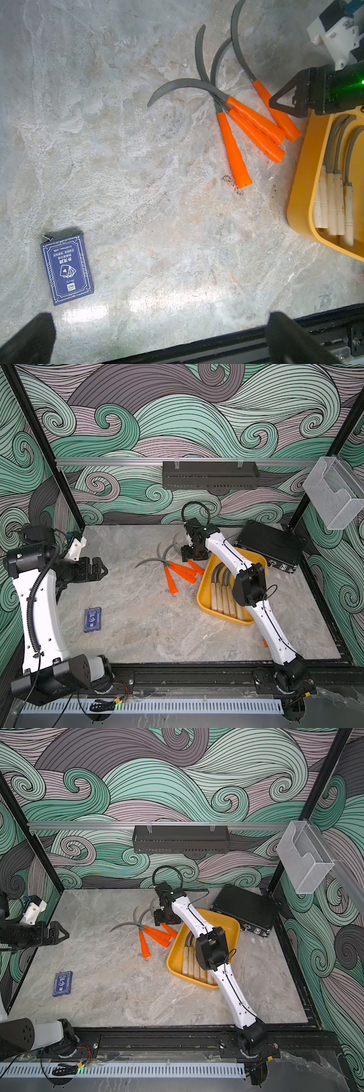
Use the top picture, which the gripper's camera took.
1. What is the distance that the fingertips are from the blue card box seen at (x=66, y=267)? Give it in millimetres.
roughly 281 millimetres
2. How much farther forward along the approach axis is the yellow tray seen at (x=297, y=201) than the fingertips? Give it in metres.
roughly 0.324 metres
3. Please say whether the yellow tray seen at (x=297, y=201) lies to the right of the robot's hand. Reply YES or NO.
YES
